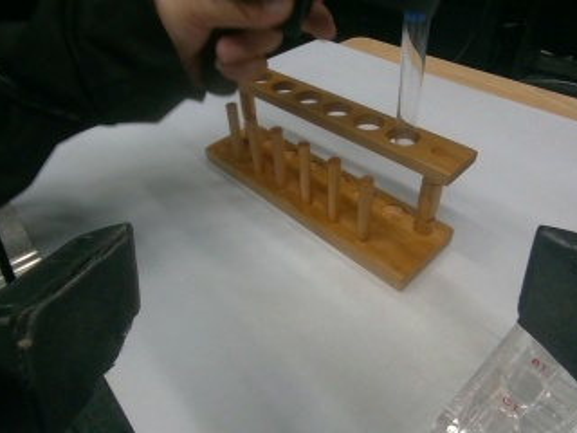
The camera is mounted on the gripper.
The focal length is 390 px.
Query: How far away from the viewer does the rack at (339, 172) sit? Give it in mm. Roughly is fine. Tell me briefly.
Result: It's 279 millimetres away.
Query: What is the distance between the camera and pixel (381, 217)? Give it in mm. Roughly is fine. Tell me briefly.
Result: I'd say 313 millimetres.
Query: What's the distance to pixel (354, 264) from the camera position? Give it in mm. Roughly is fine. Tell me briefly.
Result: That's 299 millimetres.
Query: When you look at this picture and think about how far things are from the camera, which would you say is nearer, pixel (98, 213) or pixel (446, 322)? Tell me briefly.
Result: That's pixel (446, 322).
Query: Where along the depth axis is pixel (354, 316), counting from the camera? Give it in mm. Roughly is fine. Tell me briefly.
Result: Roughly 266 millimetres.
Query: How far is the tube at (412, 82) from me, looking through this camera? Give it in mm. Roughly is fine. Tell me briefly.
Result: Close to 240 millimetres.
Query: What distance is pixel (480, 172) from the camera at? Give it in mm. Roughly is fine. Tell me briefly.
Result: I'd say 370 millimetres.
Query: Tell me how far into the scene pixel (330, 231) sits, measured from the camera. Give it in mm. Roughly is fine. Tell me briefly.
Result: It's roughly 306 millimetres from the lens.
